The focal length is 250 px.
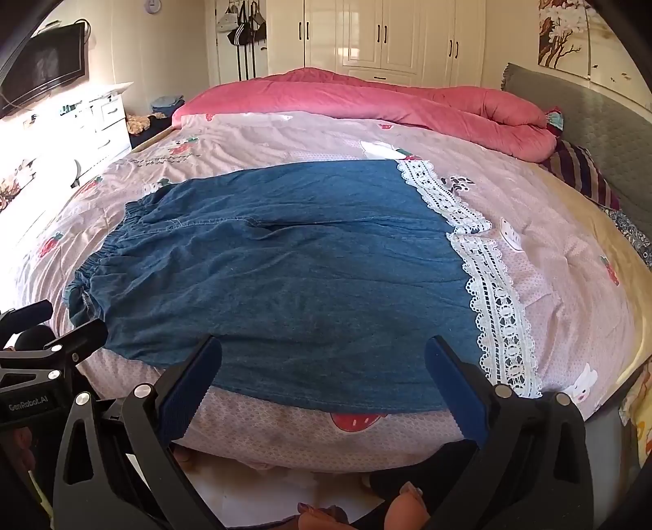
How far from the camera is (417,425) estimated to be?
152 millimetres

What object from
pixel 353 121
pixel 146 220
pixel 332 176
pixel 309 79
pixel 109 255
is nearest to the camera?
pixel 109 255

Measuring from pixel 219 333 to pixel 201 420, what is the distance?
8.1cm

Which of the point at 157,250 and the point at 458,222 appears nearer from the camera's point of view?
the point at 157,250

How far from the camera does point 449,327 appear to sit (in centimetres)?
18.8

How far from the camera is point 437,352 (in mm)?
93

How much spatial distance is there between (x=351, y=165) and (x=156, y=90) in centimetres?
260.2

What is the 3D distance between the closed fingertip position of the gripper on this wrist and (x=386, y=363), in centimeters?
7.0

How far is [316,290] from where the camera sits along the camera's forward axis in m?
0.215

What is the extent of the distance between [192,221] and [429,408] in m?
0.305

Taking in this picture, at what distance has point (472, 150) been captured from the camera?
535 mm

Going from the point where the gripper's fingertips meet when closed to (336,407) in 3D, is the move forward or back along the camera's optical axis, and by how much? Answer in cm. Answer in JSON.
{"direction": "forward", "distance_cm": 2.5}

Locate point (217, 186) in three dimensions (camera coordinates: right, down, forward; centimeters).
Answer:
(-16.6, -12.8, 35.2)

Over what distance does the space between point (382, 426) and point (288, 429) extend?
7.1 cm

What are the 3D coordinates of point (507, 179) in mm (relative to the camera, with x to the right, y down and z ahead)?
(406, -196, 417)

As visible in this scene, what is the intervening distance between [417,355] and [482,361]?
0.203ft

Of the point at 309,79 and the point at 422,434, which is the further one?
the point at 309,79

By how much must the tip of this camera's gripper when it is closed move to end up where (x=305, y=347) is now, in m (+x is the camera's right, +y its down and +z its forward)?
(-0.014, 0.022, 0.050)

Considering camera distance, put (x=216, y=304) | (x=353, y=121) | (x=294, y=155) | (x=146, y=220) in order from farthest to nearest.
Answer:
(x=353, y=121)
(x=294, y=155)
(x=146, y=220)
(x=216, y=304)

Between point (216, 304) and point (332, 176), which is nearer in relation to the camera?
point (216, 304)

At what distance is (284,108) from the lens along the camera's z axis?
68.2 cm

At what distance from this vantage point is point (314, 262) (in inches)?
9.32

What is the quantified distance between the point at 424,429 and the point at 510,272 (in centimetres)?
19.5

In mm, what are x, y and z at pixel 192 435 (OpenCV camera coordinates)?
(-116, 148, 163)

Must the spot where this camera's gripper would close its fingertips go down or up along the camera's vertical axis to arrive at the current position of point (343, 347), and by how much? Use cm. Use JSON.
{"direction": "down", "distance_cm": 2.2}

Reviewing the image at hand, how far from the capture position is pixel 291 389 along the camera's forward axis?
0.161 m

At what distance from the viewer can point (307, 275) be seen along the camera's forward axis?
0.741ft
